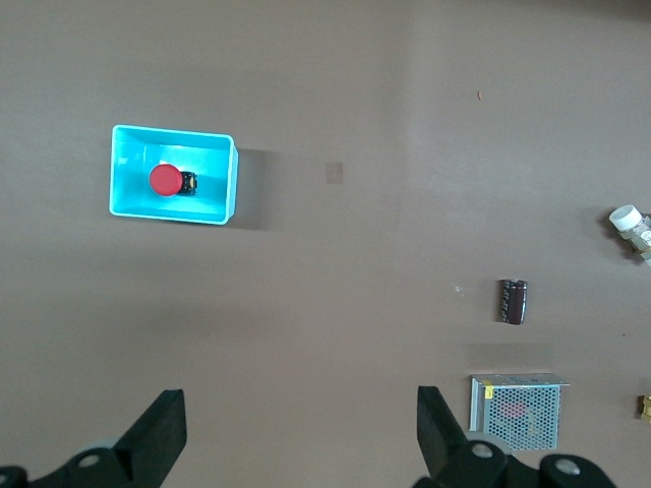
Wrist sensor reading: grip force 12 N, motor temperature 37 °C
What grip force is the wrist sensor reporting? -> The grip force is 12 N.
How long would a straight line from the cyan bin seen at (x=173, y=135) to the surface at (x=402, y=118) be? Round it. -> 12 inches.
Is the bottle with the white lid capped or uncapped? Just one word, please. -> Capped
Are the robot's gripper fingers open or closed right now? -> They are open.
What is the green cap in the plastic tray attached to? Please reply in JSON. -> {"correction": "the cap in the tray is red, not green", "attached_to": "a small dark container"}
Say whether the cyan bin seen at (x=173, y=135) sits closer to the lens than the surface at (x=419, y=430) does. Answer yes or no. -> No.
